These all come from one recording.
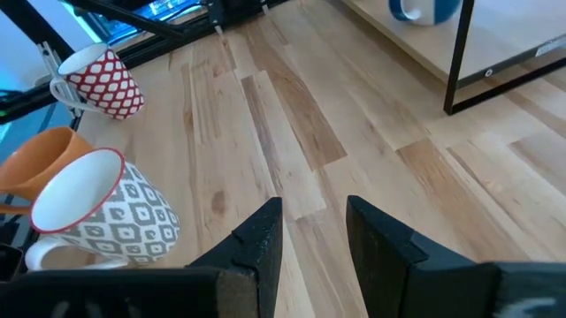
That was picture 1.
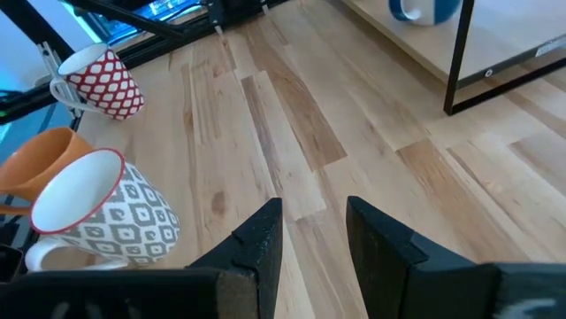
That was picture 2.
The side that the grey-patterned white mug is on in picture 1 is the left.
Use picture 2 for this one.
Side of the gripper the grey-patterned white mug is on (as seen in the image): left
